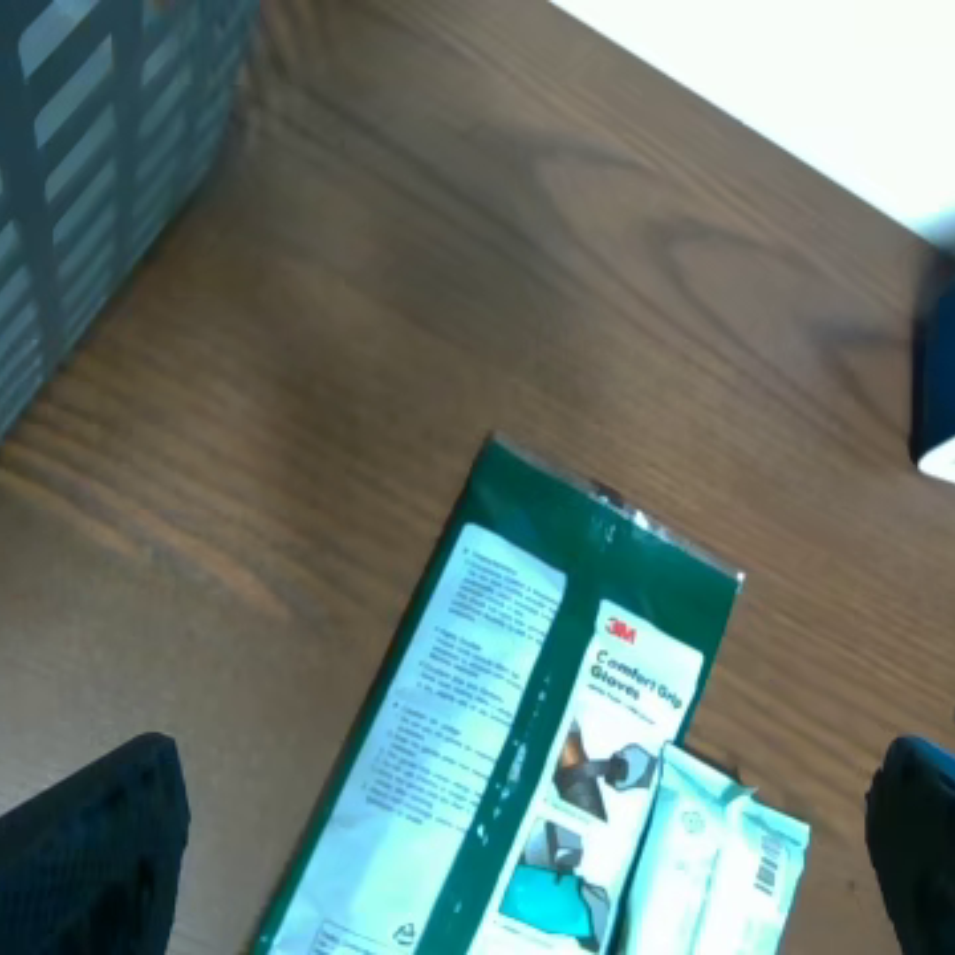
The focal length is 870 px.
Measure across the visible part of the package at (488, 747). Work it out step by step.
Physical size ≈ 13.0 cm
Edges: (370, 693), (645, 820)
Size in the image = sqrt((645 - 370)^2 + (820 - 693)^2) = 303 px
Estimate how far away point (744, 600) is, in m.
0.421
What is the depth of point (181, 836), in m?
0.097
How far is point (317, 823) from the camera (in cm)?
32.6
